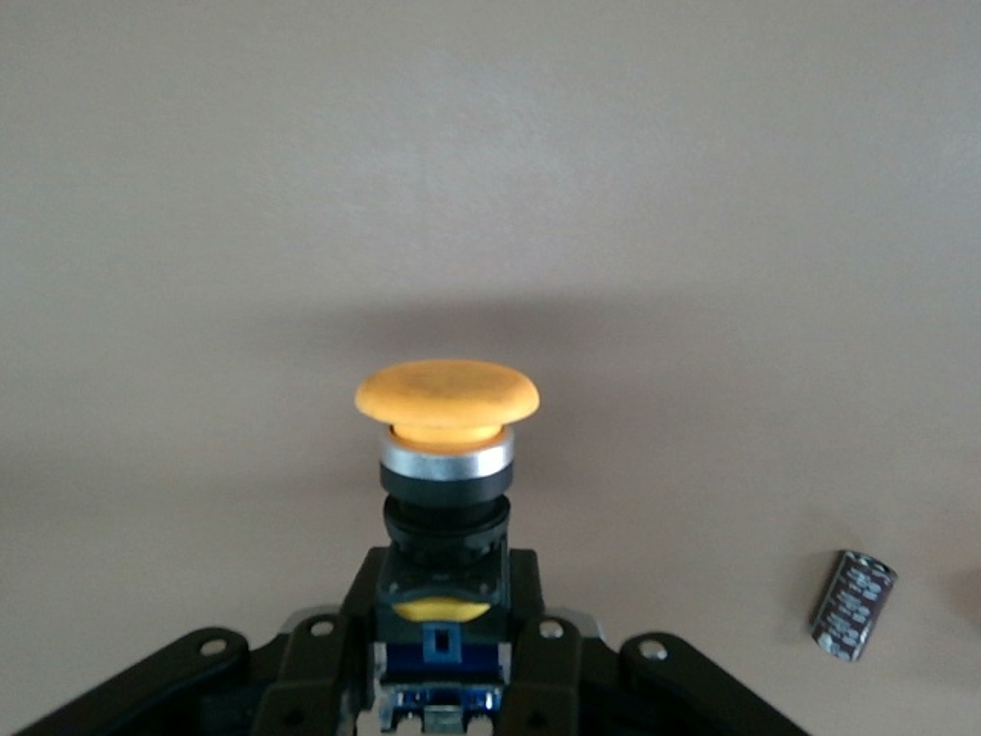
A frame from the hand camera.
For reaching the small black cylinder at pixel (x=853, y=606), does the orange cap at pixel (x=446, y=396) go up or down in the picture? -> Down
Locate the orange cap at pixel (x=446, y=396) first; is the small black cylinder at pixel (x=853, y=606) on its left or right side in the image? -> Right
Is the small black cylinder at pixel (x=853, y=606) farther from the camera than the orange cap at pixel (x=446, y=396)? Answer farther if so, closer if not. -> Farther
